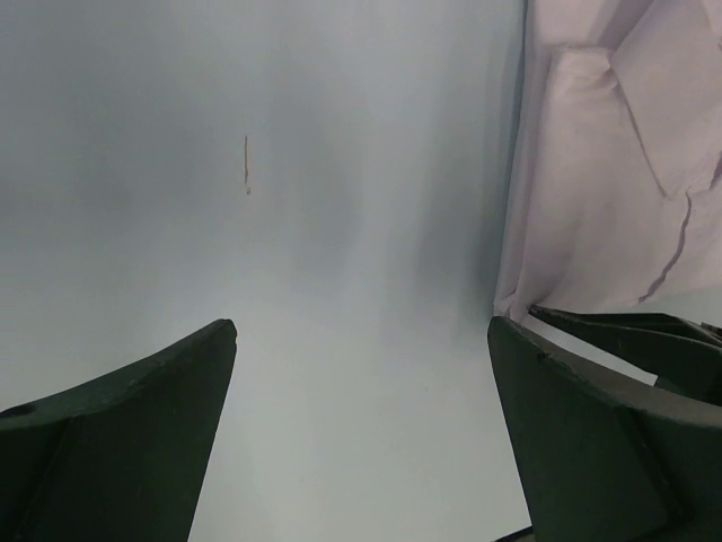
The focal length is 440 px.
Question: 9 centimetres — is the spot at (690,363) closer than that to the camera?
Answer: no

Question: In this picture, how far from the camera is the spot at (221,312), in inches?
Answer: 8.4 inches

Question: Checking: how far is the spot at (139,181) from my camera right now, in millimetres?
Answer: 181 millimetres

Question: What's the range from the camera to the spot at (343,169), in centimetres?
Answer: 21.6 centimetres

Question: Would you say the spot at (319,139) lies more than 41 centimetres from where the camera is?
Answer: no

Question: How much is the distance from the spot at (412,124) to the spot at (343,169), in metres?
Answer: 0.043 metres

